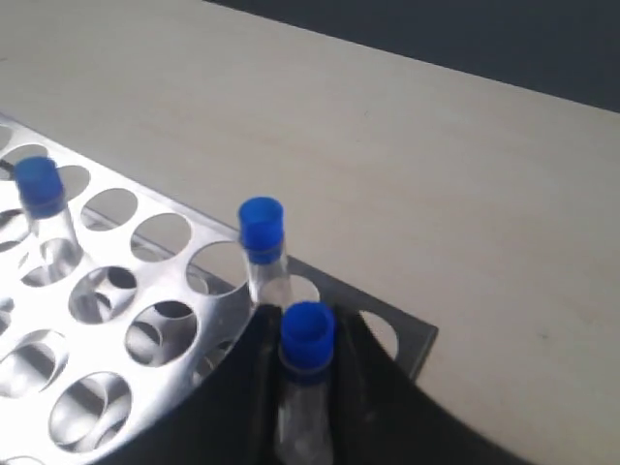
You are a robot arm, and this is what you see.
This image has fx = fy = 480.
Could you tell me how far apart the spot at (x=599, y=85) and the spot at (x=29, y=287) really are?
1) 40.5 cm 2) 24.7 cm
1)

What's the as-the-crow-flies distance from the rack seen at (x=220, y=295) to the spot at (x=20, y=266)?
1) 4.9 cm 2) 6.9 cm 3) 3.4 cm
2)

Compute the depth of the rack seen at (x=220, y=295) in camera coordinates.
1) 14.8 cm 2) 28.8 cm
1)

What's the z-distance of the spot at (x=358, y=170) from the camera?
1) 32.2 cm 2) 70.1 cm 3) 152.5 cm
1)

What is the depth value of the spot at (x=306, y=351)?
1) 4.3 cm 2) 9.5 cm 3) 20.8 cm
2)

